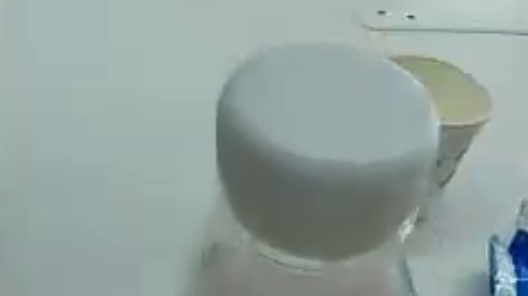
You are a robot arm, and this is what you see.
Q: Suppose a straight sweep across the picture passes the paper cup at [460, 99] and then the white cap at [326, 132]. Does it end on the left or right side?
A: left
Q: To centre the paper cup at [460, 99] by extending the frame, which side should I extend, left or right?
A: right
